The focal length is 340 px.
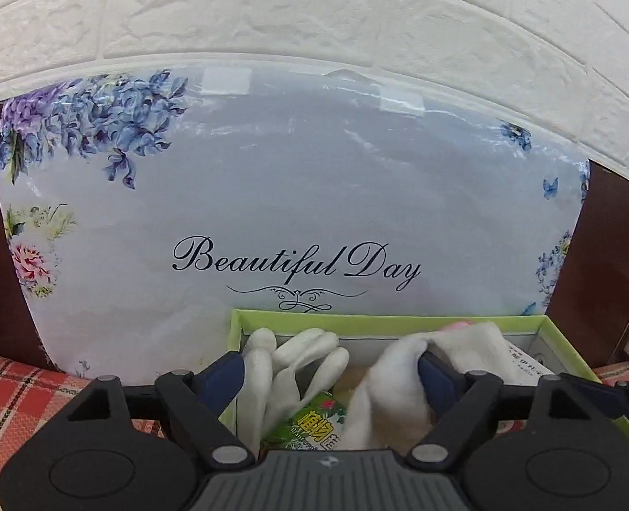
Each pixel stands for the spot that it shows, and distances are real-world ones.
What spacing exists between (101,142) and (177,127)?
55mm

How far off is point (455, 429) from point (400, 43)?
8.95 inches

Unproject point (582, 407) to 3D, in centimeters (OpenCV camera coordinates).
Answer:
(7.2, 4.0, 6.3)

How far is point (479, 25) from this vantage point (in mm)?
187

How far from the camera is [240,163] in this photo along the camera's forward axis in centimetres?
19.7

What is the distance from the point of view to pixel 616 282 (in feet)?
0.90

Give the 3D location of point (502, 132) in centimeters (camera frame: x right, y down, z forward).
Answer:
(13.2, -8.9, 20.3)

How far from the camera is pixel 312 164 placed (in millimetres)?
202

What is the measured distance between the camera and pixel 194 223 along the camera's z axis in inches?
8.25

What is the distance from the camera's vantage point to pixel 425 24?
188 millimetres

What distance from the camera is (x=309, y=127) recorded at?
0.633ft

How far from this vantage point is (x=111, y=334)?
0.24 m

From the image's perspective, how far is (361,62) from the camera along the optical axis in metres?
0.20

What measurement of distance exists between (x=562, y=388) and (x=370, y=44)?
0.22 meters

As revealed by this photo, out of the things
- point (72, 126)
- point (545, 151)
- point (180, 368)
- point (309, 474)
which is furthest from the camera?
point (180, 368)

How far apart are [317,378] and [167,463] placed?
174 mm

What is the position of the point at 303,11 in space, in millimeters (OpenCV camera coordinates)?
(-9, -161, 181)

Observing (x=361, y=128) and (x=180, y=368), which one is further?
(x=180, y=368)

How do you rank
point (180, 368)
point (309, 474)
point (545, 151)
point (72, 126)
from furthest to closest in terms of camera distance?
1. point (180, 368)
2. point (545, 151)
3. point (72, 126)
4. point (309, 474)

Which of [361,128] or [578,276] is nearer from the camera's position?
[361,128]

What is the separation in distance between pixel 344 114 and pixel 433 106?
0.197ft

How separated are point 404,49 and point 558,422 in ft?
0.75

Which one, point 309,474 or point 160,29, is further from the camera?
point 160,29
